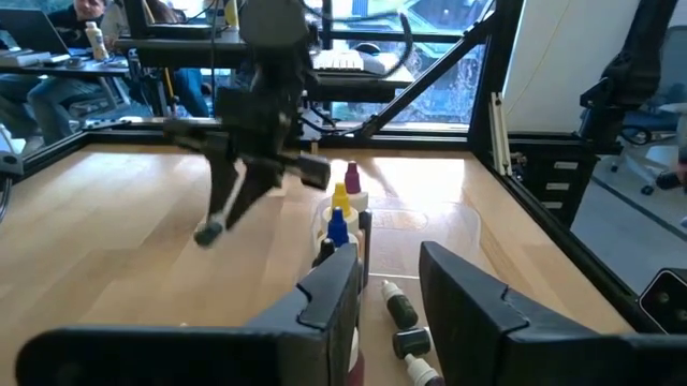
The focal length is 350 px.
Q: Which object, the spot at (462, 217) or the spot at (49, 61), has more distance to the camera?
A: The spot at (49, 61).
Q: depth from camera for the spot at (389, 283)
Give it in metres. Round it.
A: Roughly 0.3 m.
Q: Find the distance between the spot at (619, 181) and the camera. Give it in metres. Round it.
A: Roughly 2.5 m.
Q: Find the distance between the spot at (187, 93) and the camera. Give it in metres. Round it.
A: Roughly 2.1 m.
